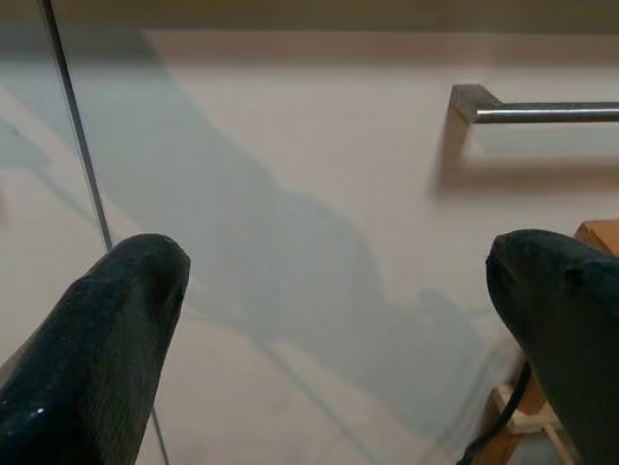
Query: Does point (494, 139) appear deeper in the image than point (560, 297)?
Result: Yes
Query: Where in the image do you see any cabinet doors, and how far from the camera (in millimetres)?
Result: (311, 232), 287 millimetres
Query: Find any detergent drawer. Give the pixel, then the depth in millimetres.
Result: Not in the image
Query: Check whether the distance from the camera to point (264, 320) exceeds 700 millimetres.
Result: No
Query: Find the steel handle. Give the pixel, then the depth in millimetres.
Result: (565, 114), 230 millimetres
